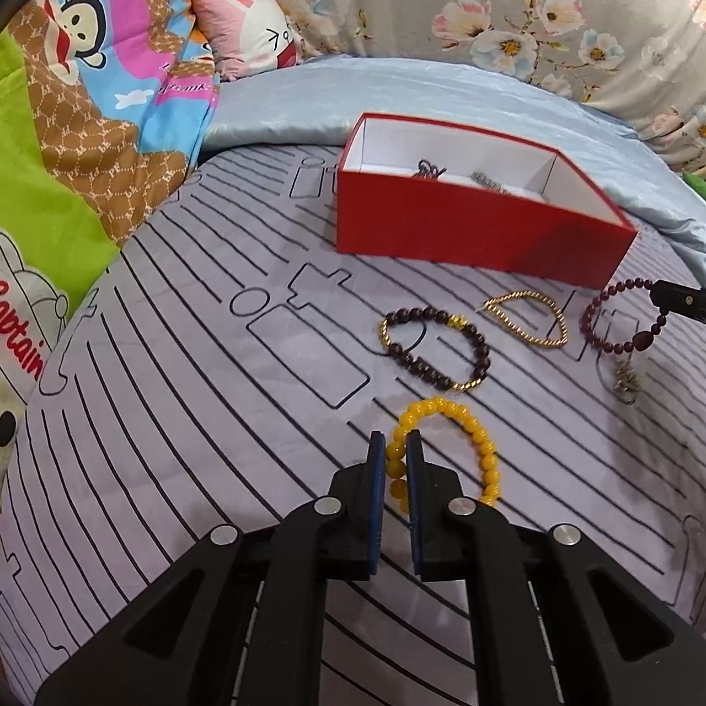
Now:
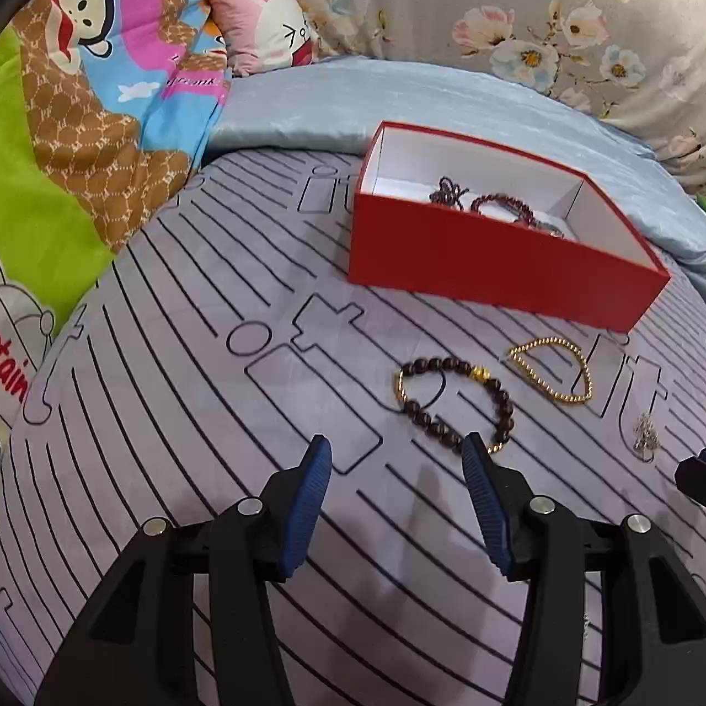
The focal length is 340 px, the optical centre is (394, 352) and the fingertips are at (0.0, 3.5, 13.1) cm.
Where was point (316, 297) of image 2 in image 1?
[309, 265]
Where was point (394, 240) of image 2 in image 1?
[373, 210]
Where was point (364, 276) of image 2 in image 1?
[351, 245]
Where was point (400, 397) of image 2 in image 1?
[384, 341]
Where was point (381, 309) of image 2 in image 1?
[367, 272]
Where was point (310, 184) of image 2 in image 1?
[300, 173]
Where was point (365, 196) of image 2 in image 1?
[349, 173]
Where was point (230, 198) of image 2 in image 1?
[227, 189]
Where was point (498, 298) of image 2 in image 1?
[475, 260]
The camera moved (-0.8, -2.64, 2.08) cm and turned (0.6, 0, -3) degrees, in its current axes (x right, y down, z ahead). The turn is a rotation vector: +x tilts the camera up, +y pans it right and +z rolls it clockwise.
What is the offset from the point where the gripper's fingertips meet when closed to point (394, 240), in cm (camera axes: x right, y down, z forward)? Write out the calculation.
In image 1: (373, 210)
Lens distortion: too large to triangulate
Depth by eye: about 18.6 cm
Right of the camera: about 0.0 cm
Down from the camera: about -6.4 cm
From the fingertips = (right, down, depth) - fingertips = (0.0, -6.4, 18.6) - (0.0, 3.5, 13.1) = (0.0, -9.9, 5.5) cm
Between the fingers? no
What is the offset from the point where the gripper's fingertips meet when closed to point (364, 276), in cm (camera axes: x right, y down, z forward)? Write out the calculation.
In image 1: (351, 245)
Lens distortion: too large to triangulate
Depth by eye: about 20.9 cm
Right of the camera = (x - centre x) * depth / focal length = (364 - 394) * 20.9 / 340 = -1.8 cm
Down from the camera = (y - centre y) * depth / focal length = (276 - 352) * 20.9 / 340 = -4.7 cm
From the fingertips = (right, down, depth) - fingertips = (-1.8, -4.7, 20.9) - (0.0, 3.5, 13.1) = (-1.8, -8.2, 7.8) cm
Between the fingers? no
